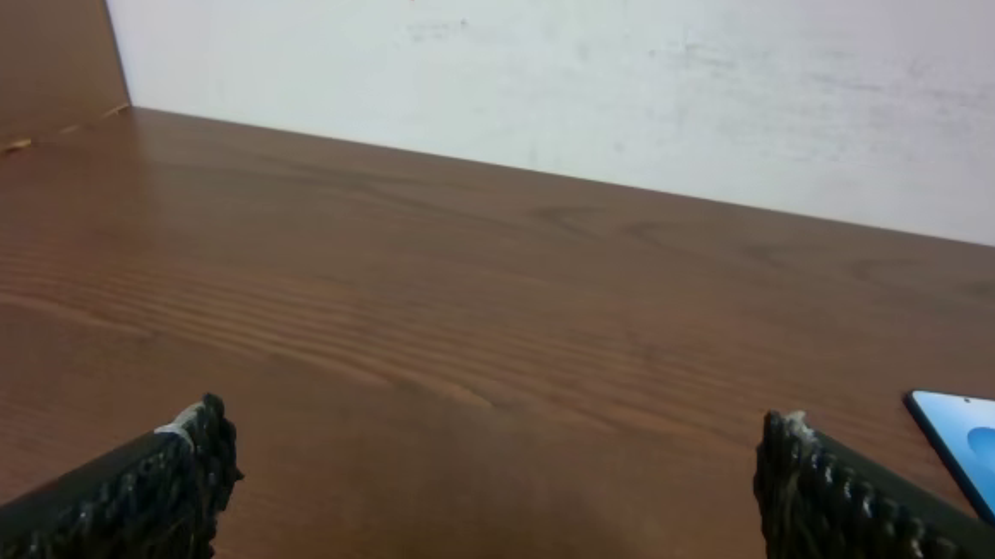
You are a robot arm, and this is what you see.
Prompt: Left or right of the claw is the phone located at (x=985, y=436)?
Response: right

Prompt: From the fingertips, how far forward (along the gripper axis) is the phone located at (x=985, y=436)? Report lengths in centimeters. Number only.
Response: 17.8

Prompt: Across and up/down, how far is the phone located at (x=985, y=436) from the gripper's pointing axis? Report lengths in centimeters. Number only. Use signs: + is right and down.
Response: 29.0, 17.3

